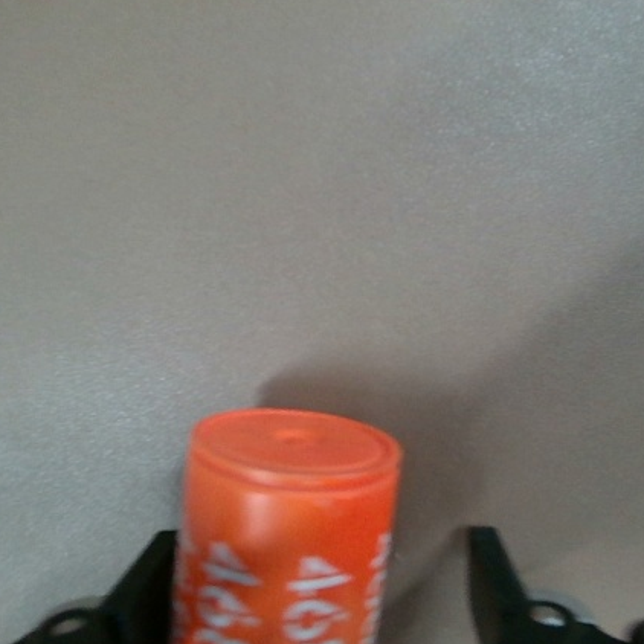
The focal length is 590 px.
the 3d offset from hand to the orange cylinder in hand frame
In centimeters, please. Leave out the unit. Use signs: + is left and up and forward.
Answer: (0.3, 3.2, -6.0)
